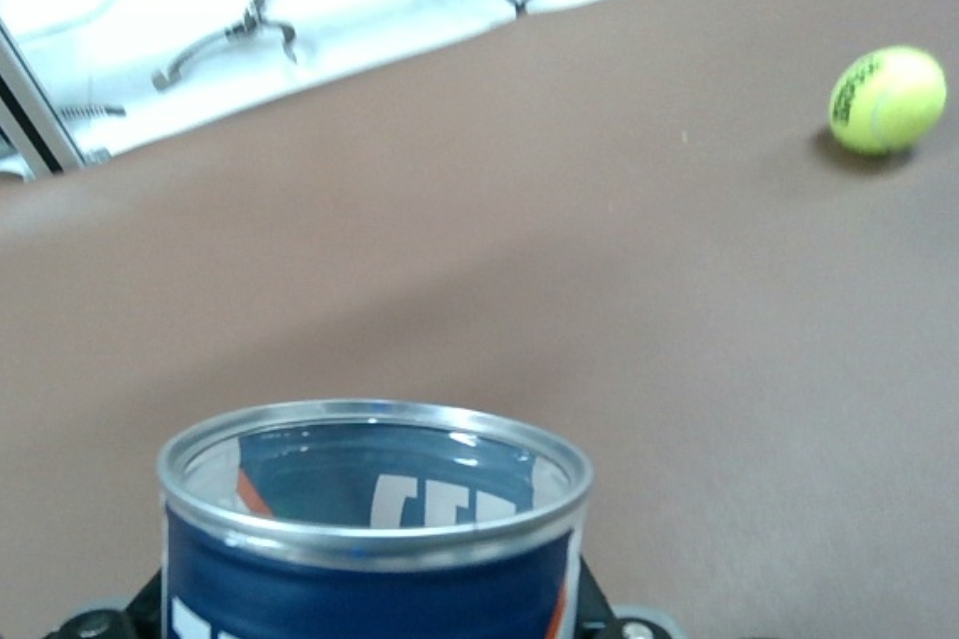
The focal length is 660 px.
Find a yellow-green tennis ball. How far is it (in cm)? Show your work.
Position in the image: (889, 98)
Endpoints: (876, 50), (898, 149)
Size in the image = √((898 − 876)² + (149 − 50)²) = 101 px
Real size ≈ 7.0 cm
Depth = focal length × real size / size in the image = 660 × 7.0 / 101 = 45.7 cm
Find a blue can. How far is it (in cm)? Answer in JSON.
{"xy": [373, 558], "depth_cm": 8.8}
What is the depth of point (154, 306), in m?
0.469
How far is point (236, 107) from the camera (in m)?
0.653
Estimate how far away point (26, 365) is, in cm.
44.8
